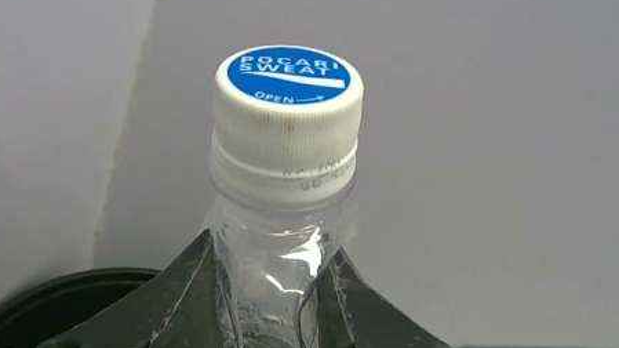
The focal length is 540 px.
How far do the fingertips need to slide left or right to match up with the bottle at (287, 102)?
0.5 centimeters to the right.
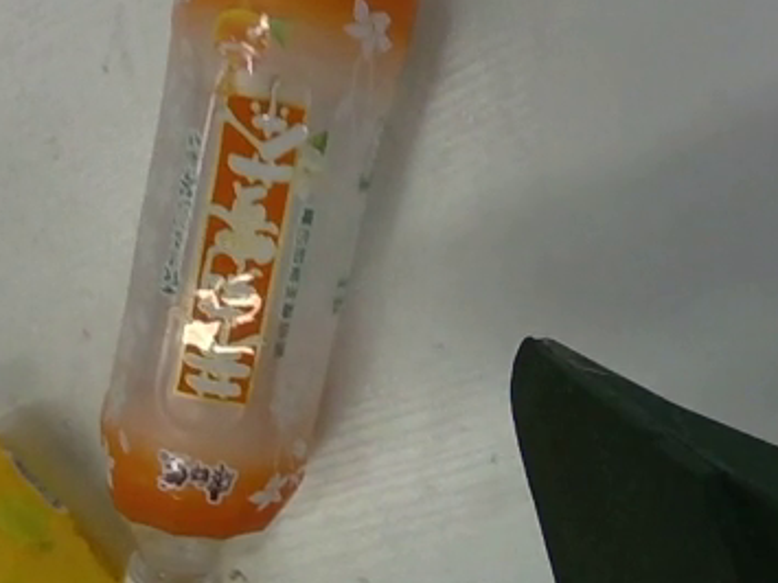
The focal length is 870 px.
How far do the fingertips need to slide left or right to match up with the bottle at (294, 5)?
1.0 centimeters to the right.
